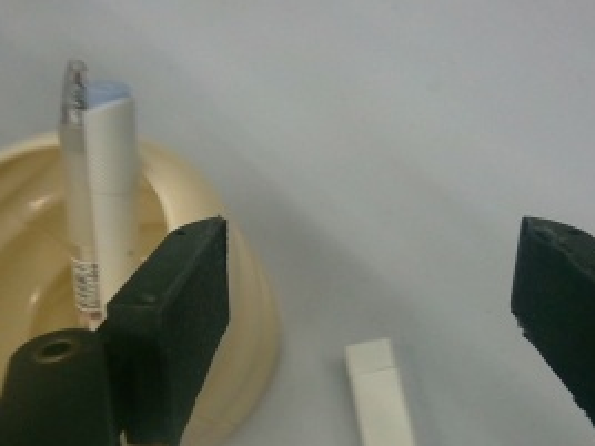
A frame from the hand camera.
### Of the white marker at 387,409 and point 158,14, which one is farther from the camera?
point 158,14

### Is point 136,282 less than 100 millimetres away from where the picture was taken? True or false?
true

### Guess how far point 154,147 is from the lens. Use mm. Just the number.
147

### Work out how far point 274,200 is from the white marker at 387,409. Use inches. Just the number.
4.4

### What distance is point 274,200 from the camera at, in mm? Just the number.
239

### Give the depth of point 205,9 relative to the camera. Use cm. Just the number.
30.2

